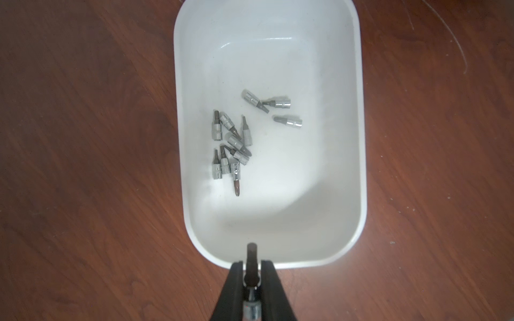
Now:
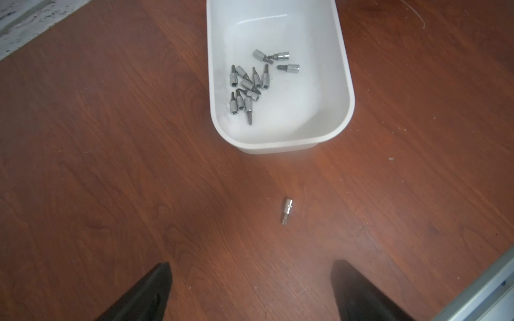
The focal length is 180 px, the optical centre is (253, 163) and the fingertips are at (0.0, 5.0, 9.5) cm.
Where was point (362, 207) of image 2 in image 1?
[353, 292]
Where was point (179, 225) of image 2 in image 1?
[156, 302]
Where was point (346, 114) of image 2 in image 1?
[356, 227]
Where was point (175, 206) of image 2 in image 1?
[151, 283]
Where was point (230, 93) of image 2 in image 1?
[212, 150]
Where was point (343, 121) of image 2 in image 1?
[352, 238]
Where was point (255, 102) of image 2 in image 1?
[244, 166]
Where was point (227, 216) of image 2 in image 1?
[209, 295]
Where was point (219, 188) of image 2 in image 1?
[201, 265]
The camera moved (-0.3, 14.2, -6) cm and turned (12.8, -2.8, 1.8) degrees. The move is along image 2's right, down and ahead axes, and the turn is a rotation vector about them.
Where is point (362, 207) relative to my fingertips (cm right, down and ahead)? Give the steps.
Match in image 1: (353, 292)
Lens distortion: small
With the camera's turn undone = (353, 292) rotated by (-12.8, 2.8, -1.8) degrees = (395, 368)
Shift in y = 368 - 207 = 161 px
Pixels from centre = 368 - 163 = 205 px
Depth = (focal length × move down - pixels from centre × move ahead) / shift = (180 × 14.2 - 205 × (-6)) / 161 = (2556 - (-1230)) / 161 = 3786 / 161 = 23.5 cm
Right of the camera ≈ 14.3 cm
Down from the camera ≈ 5.3 cm
From the fingertips = (right, down, depth) - fingertips = (14.3, 5.3, 23.5) - (0.0, 5.0, 9.5) = (14.3, 0.3, 14.0) cm
Between the fingers? no
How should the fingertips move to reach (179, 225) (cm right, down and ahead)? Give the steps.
Match in image 1: (156, 302)
Lens distortion: small
With the camera's turn undone = (156, 302) rotated by (-12.8, 2.8, -1.8) degrees = (151, 379)
Shift in y = 379 - 225 = 154 px
Pixels from centre = 379 - 163 = 216 px
Depth = (focal length × move down - pixels from centre × move ahead) / shift = (180 × 14.2 - 216 × (-6)) / 154 = (2556 - (-1296)) / 154 = 3852 / 154 = 25.0 cm
Right of the camera ≈ -10.3 cm
Down from the camera ≈ 8.0 cm
From the fingertips = (right, down, depth) - fingertips = (-10.3, 8.0, 25.0) - (0.0, 5.0, 9.5) = (-10.3, 3.0, 15.5) cm
Between the fingers? no
